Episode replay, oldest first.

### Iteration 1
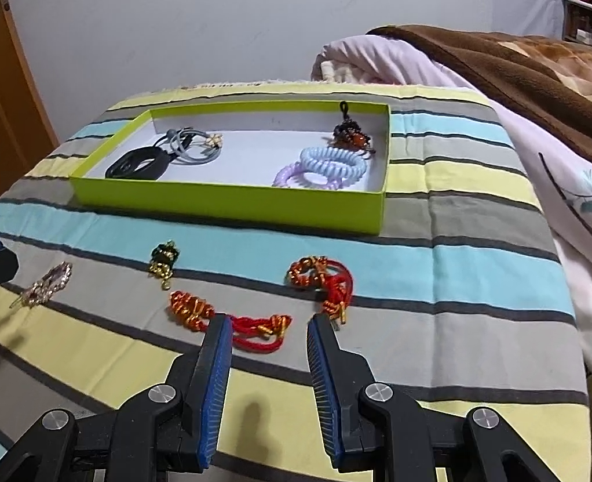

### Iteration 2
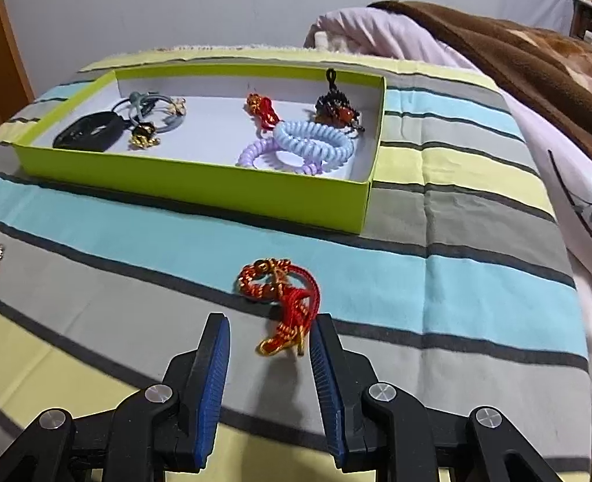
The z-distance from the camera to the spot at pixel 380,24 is 53.2 cm.
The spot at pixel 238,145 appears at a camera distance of 24.5 cm.
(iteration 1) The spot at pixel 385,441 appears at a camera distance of 6.6 cm.
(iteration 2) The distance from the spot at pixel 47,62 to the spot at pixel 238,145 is 131.7 cm.
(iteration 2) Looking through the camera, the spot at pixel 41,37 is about 91.3 cm away.
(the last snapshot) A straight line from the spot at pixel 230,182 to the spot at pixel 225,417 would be 11.5 cm long.
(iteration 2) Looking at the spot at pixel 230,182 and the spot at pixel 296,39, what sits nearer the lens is the spot at pixel 230,182.
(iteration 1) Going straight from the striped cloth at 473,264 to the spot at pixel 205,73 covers 131.1 cm.
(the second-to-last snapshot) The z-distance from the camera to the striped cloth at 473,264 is 20.3 cm.
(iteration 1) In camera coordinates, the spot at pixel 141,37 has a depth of 107.5 cm.
